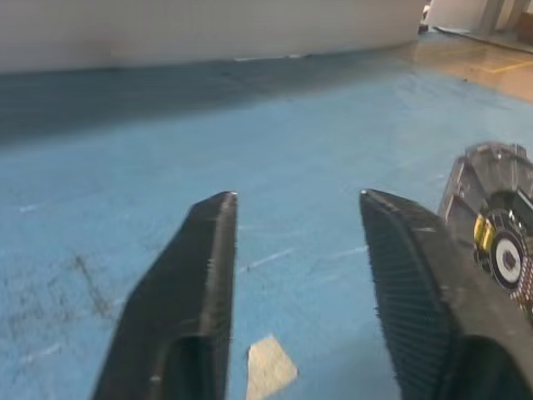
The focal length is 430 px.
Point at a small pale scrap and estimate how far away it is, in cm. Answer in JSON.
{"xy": [269, 370], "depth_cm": 19.1}
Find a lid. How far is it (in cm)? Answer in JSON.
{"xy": [518, 243], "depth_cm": 17.4}
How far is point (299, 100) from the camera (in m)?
0.525
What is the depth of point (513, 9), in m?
1.108
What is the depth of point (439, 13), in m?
1.017
